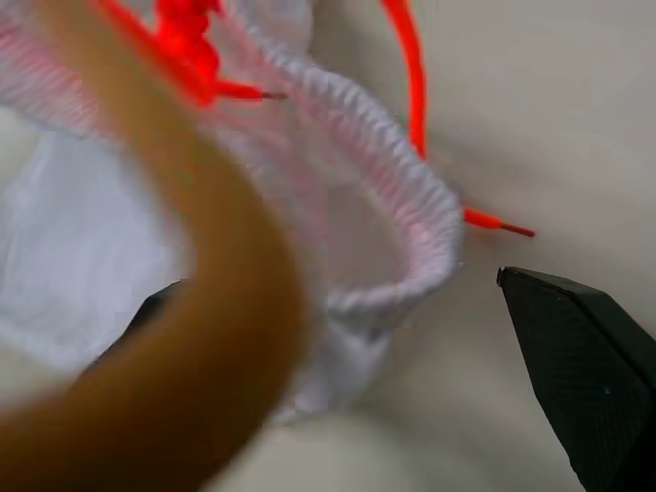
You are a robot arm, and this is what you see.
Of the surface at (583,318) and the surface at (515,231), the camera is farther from the surface at (515,231).
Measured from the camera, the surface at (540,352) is 8.0 centimetres away.
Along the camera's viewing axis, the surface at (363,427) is 12.5 centimetres out.
